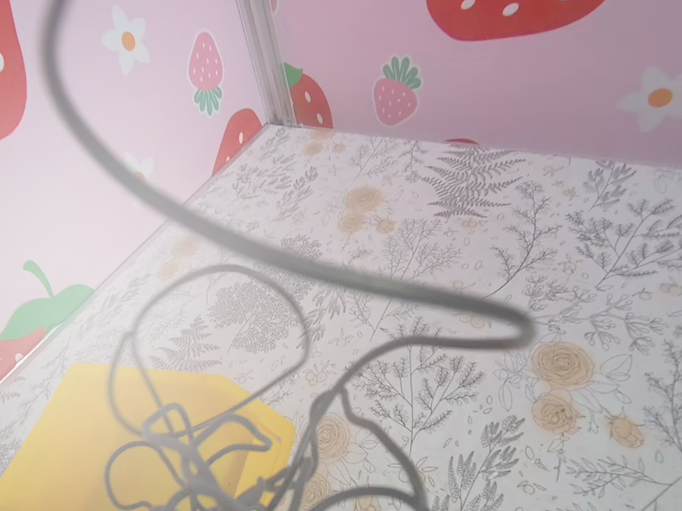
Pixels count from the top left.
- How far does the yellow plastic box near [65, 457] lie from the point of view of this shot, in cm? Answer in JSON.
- {"answer_cm": 29.1}
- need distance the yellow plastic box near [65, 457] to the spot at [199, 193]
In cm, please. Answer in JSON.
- {"answer_cm": 40.9}
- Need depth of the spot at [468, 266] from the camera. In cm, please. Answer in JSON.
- {"answer_cm": 42.9}
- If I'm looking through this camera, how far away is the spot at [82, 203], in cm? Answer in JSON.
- {"answer_cm": 49.2}
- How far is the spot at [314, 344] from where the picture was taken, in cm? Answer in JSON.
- {"answer_cm": 39.1}
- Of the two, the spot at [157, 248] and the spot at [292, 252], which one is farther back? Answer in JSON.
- {"answer": "spot at [157, 248]"}
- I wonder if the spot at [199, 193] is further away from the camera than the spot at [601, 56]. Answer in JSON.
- {"answer": true}
